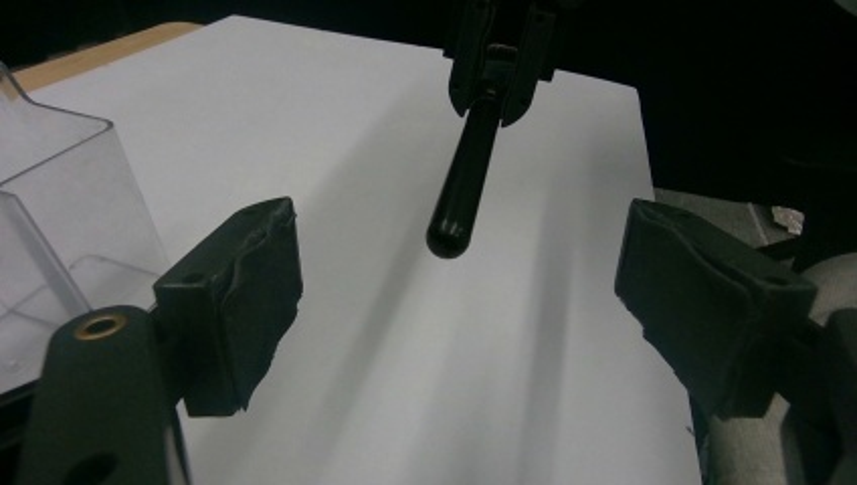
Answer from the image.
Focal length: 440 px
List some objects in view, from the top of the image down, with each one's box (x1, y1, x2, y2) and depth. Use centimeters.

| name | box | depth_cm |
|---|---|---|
| white paper sheet | [34, 18, 699, 485] | 20.5 |
| clear plastic container | [0, 65, 168, 394] | 16.0 |

